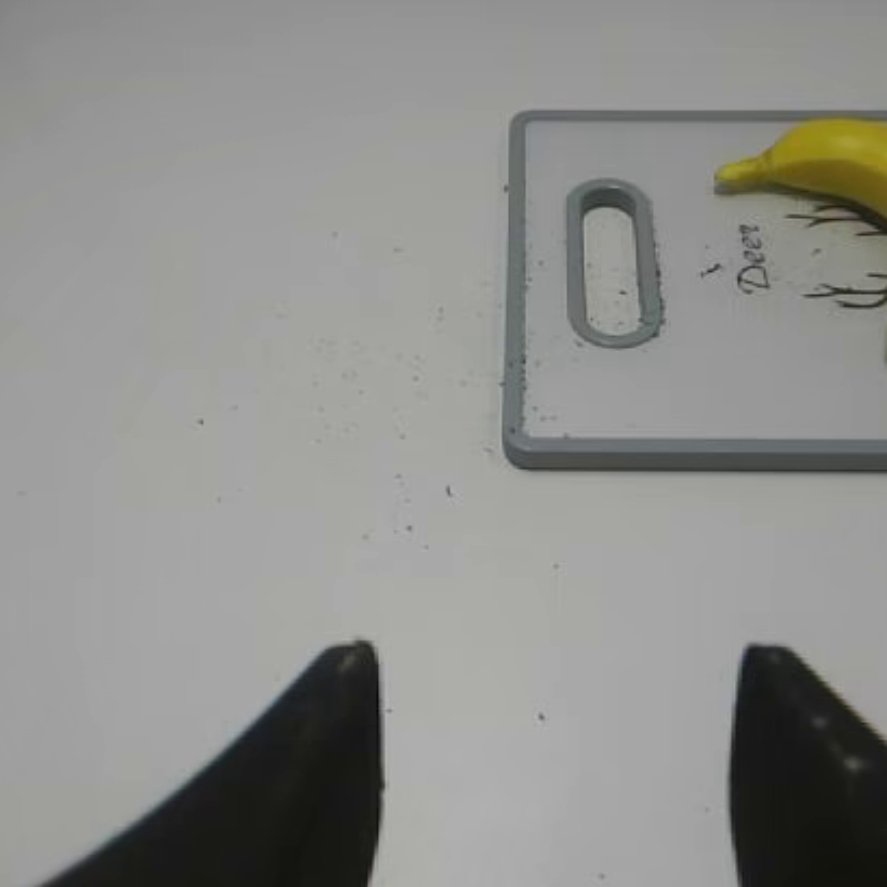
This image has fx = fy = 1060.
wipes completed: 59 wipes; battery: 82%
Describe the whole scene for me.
Two dark gripper fingers reach in from the bottom of the view over a pale surface scattered with small dark specks. On the right is a white board with a grey rim and a handle slot, partly out of frame. A yellow banana lies on it near some dark branching lines and a handwritten word.
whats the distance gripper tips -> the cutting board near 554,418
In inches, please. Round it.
About 12 inches
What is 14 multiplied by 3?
42
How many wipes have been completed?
59 wipes
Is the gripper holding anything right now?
No, it's empty.
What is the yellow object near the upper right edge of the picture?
A banana
